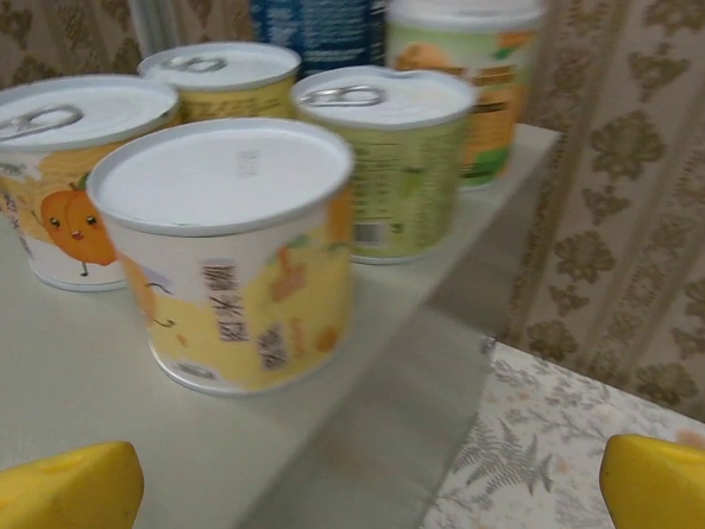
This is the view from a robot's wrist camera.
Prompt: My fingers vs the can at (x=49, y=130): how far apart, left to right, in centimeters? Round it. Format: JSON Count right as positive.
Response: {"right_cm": -11}

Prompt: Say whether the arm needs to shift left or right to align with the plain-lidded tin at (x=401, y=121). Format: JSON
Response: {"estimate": "right"}

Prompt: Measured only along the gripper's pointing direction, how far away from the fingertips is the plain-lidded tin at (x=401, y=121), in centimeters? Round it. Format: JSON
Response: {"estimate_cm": 10}

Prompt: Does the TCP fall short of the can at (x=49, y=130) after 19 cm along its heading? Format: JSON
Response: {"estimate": false}

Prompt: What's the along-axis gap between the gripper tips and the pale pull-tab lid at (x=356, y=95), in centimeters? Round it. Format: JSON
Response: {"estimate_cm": 14}

